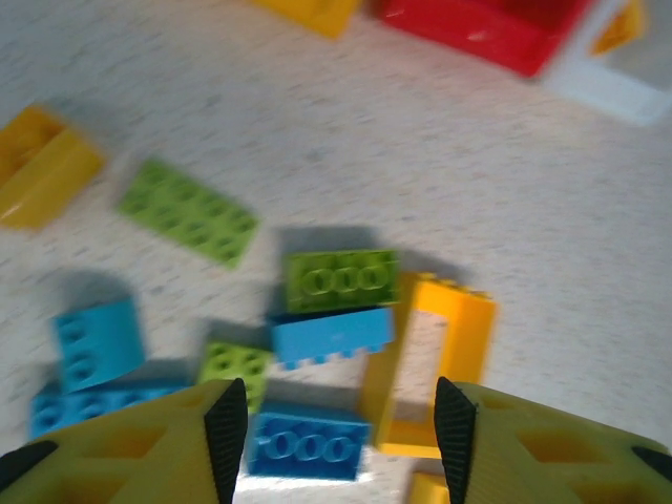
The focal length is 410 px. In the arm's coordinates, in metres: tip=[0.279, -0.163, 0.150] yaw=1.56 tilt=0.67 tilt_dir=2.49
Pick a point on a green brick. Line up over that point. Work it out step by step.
Green brick: at (341, 278)
Where the gripper would land: (231, 326)
Gap right in the picture ≈ 0.056 m
Gap up in the picture ≈ 0.026 m
Picture right, in the arm's axes = (cos(yaw), sin(yaw)) = (cos(1.56), sin(1.56)) = (0.011, 1.000)
Picture up, in the arm's axes = (-sin(yaw), cos(yaw)) = (-1.000, 0.011)
Move = gap right · picture right + gap up · picture up = 0.056 · (0.011, 1.000) + 0.026 · (-1.000, 0.011) = (-0.025, 0.056) m
Target = tip + move = (0.279, -0.163) + (-0.025, 0.056) = (0.254, -0.107) m
Distance to move = √((-0.025)² + 0.056²) = 0.061 m
Lined up already (within 0.02 m)? 0.061 ≥ 0.02, so no
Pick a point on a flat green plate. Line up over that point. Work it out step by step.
Flat green plate: at (189, 210)
Where the gripper would land: (231, 326)
Gap right in the picture ≈ -0.023 m
Gap up in the picture ≈ 0.061 m
Picture right, in the arm's axes = (cos(yaw), sin(yaw)) = (cos(1.56), sin(1.56)) = (0.011, 1.000)
Picture up, in the arm's axes = (-sin(yaw), cos(yaw)) = (-1.000, 0.011)
Move = gap right · picture right + gap up · picture up = -0.023 · (0.011, 1.000) + 0.061 · (-1.000, 0.011) = (-0.061, -0.022) m
Target = tip + move = (0.279, -0.163) + (-0.061, -0.022) = (0.218, -0.185) m
Distance to move = √((-0.061)² + (-0.022)²) = 0.065 m
Lined up already (within 0.02 m)? 0.065 ≥ 0.02, so no
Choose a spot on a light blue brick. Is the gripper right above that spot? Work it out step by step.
Light blue brick: at (332, 336)
Where the gripper would land: (231, 326)
Gap right in the picture ≈ 0.046 m
Gap up in the picture ≈ -0.004 m
Picture right, in the arm's axes = (cos(yaw), sin(yaw)) = (cos(1.56), sin(1.56)) = (0.011, 1.000)
Picture up, in the arm's axes = (-sin(yaw), cos(yaw)) = (-1.000, 0.011)
Move = gap right · picture right + gap up · picture up = 0.046 · (0.011, 1.000) + (-0.004) · (-1.000, 0.011) = (0.005, 0.046) m
Target = tip + move = (0.279, -0.163) + (0.005, 0.046) = (0.284, -0.117) m
Distance to move = √(0.005² + 0.046²) = 0.046 m
Lined up (within 0.02 m)? 0.046 ≥ 0.02, so no
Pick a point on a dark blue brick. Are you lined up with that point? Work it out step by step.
Dark blue brick: at (308, 443)
Where the gripper would land: (231, 326)
Gap right in the picture ≈ 0.037 m
Gap up in the picture ≈ -0.061 m
Picture right, in the arm's axes = (cos(yaw), sin(yaw)) = (cos(1.56), sin(1.56)) = (0.011, 1.000)
Picture up, in the arm's axes = (-sin(yaw), cos(yaw)) = (-1.000, 0.011)
Move = gap right · picture right + gap up · picture up = 0.037 · (0.011, 1.000) + (-0.061) · (-1.000, 0.011) = (0.061, 0.036) m
Target = tip + move = (0.279, -0.163) + (0.061, 0.036) = (0.340, -0.127) m
Distance to move = √(0.061² + 0.036²) = 0.071 m
Lined up (within 0.02 m)? 0.071 ≥ 0.02, so no
